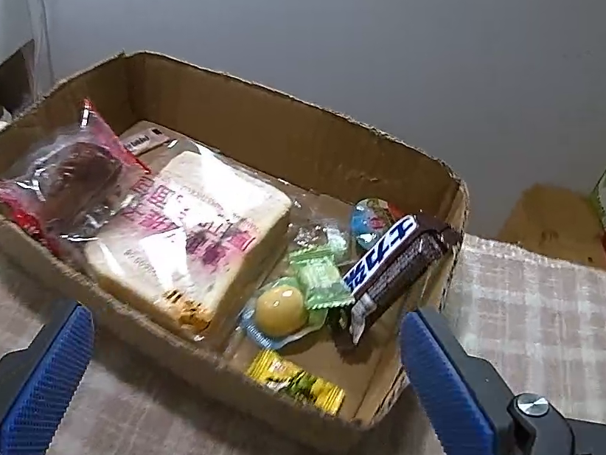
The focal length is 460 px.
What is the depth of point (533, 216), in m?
0.669
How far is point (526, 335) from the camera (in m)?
0.233
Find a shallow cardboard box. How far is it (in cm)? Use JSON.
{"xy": [300, 121], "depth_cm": 29.0}
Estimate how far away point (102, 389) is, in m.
0.208
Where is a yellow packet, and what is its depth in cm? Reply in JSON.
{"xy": [300, 383], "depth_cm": 20.1}
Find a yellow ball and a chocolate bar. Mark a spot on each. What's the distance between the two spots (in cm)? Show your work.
Yellow ball: pixel (281, 309), depth ~ 22.1 cm
Chocolate bar: pixel (396, 268), depth ~ 21.1 cm
Difference in the image plane ~ 5.9 cm
Depth difference = 22.1 - 21.1 = 1.0 cm
Straight-line distance = sqrt(difference in the image plane**2 + depth difference**2) = sqrt(5.9**2 + 1.0**2) = 6.0 cm
